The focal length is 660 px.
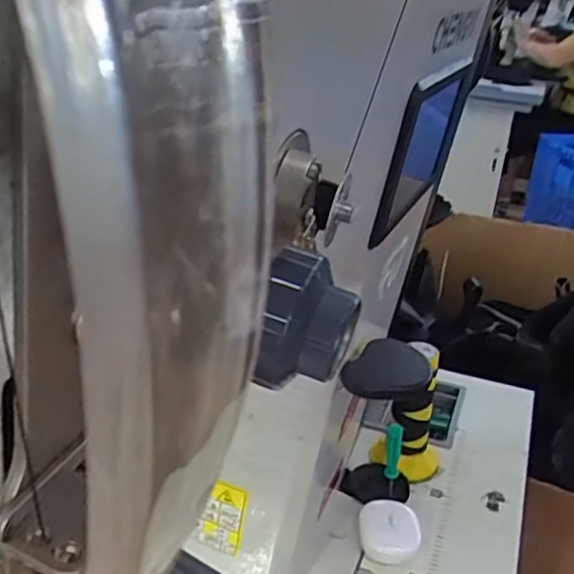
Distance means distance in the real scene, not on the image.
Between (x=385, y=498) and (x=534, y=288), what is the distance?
107.5 cm

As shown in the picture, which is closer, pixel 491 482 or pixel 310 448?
pixel 310 448

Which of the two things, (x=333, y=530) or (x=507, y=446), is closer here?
(x=333, y=530)

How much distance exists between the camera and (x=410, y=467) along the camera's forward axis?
599 mm

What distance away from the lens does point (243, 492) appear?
417 millimetres

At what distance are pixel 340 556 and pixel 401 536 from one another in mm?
51

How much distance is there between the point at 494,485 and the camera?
595 millimetres

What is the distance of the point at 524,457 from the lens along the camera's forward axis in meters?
0.627

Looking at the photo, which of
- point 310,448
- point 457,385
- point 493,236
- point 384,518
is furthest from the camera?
point 493,236

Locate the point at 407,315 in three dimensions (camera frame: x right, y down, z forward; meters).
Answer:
(0.201, 0.048, 1.111)

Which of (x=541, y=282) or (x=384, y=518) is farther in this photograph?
(x=541, y=282)

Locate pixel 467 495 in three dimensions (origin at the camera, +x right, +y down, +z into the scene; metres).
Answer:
(0.158, 0.183, 0.581)

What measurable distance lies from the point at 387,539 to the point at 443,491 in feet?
0.328

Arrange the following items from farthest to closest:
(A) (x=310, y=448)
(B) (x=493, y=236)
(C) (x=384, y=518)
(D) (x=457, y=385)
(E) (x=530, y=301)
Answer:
1. (E) (x=530, y=301)
2. (B) (x=493, y=236)
3. (D) (x=457, y=385)
4. (C) (x=384, y=518)
5. (A) (x=310, y=448)

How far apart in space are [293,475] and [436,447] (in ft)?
0.936

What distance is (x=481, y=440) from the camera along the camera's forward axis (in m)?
0.655

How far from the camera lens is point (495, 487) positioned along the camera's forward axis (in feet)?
1.941

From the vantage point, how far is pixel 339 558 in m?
0.513

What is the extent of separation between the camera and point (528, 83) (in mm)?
2662

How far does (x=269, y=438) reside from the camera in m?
0.391

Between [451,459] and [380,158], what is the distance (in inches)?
12.95

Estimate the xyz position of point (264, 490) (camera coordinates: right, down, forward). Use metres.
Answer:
(-0.014, 0.127, 0.411)

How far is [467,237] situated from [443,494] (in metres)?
0.865
